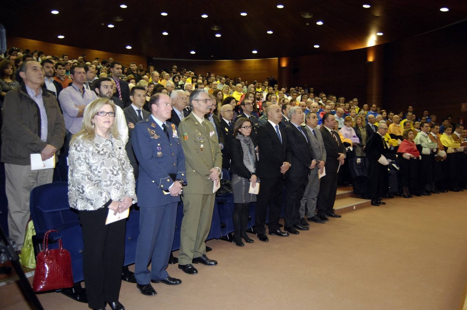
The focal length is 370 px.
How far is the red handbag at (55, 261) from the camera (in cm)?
233.4
